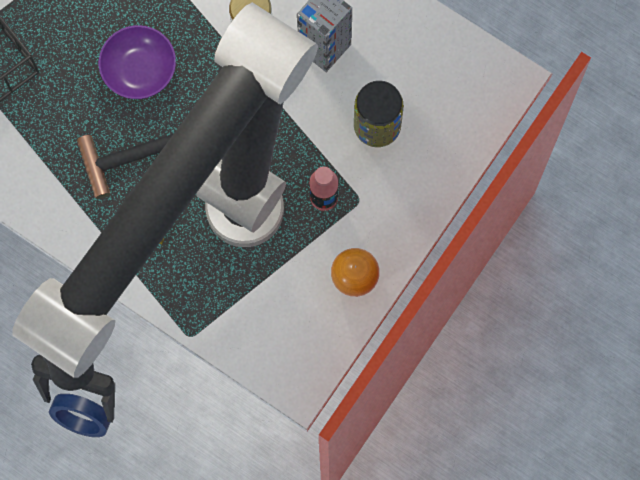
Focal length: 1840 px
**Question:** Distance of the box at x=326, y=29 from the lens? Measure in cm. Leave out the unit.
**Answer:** 307

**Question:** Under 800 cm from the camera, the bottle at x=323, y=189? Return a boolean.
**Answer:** true

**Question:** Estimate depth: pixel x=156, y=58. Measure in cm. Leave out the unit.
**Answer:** 325

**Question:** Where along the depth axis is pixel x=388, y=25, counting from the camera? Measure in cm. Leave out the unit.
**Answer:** 327

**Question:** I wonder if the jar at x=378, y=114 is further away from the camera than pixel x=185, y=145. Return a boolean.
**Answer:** true

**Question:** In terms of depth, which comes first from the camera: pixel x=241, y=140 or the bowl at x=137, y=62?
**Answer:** pixel x=241, y=140

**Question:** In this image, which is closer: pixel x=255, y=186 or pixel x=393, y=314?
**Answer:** pixel x=255, y=186

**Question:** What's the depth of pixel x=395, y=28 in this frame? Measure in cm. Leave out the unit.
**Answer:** 327

